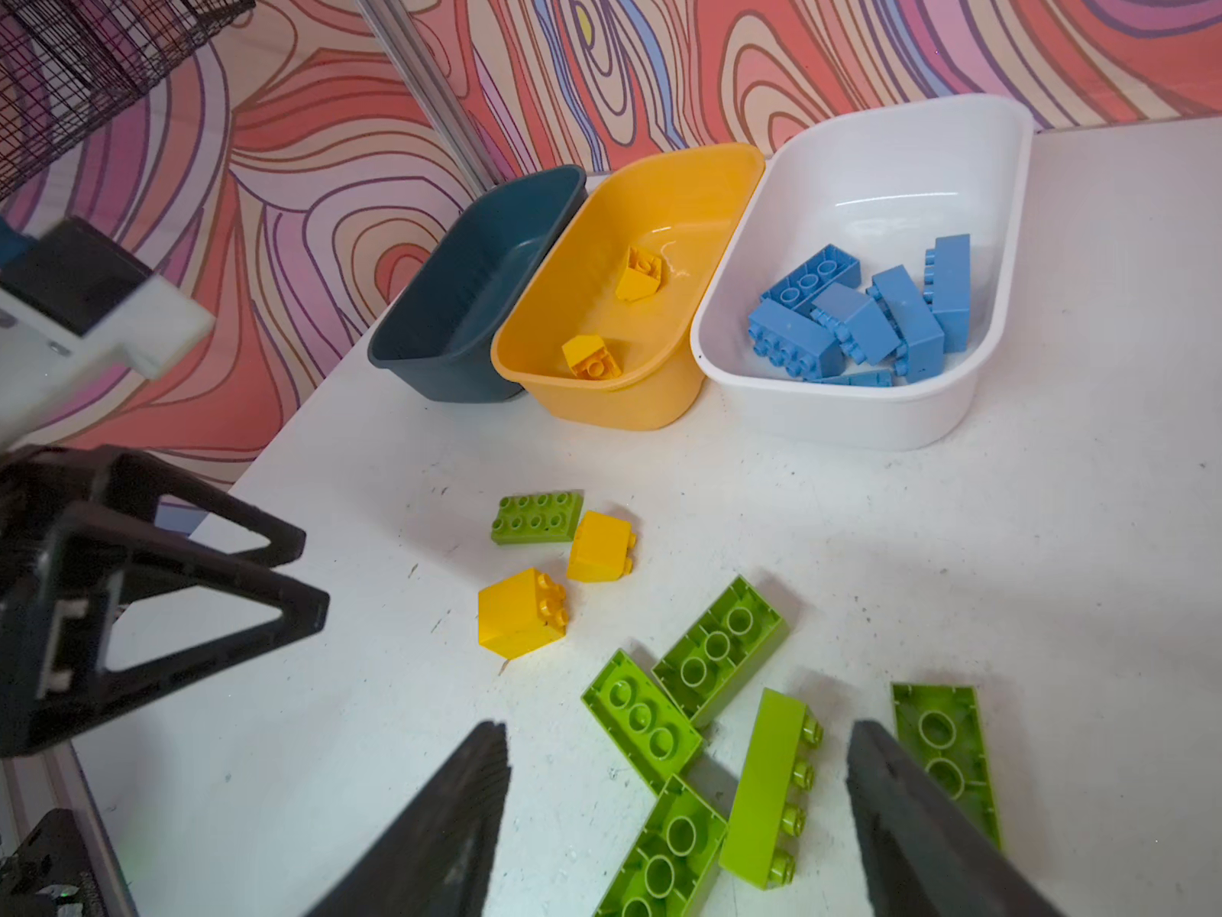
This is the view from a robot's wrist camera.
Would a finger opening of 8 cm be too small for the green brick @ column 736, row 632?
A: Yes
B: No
B: No
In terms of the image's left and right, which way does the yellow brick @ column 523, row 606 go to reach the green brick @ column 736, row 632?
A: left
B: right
B: right
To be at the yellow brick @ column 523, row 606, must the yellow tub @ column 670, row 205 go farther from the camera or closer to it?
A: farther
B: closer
B: closer
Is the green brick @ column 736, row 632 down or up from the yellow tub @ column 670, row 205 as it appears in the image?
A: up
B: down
B: down
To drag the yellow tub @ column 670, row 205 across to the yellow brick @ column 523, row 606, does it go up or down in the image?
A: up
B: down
B: down
